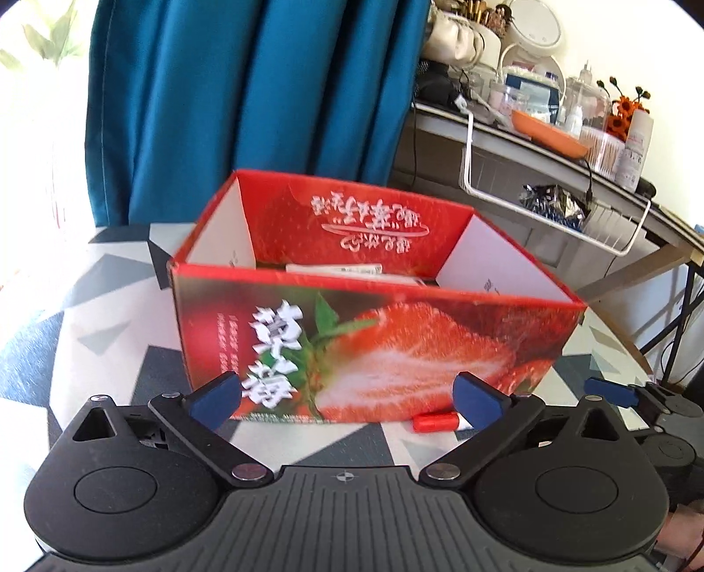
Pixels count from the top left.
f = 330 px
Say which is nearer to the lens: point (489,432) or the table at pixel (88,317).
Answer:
Point (489,432)
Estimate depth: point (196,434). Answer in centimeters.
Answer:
Roughly 7.2 centimeters
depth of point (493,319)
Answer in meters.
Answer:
Roughly 0.207 meters
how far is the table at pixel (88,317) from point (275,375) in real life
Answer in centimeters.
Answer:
Roughly 24.1 centimeters
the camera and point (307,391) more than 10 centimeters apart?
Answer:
Yes
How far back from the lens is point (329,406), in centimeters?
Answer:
Roughly 23.0 centimeters
